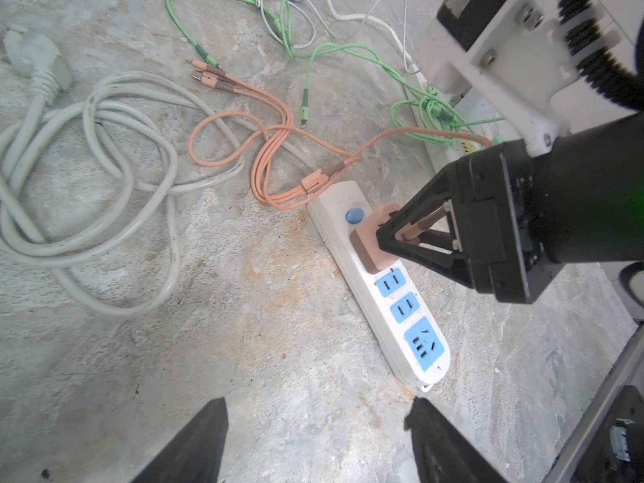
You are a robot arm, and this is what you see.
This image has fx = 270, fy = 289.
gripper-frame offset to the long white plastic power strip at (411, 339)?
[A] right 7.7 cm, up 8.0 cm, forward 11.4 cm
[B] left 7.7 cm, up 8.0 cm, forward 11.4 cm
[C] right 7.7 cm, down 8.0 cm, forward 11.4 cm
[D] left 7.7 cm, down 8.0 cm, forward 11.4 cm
C
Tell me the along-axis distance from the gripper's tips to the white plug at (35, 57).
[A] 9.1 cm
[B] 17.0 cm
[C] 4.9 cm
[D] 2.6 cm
B
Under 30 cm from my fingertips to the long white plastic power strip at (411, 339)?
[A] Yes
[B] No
A
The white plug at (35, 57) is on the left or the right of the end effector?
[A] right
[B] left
B
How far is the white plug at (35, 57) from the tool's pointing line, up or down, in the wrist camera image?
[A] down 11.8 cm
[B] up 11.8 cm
B
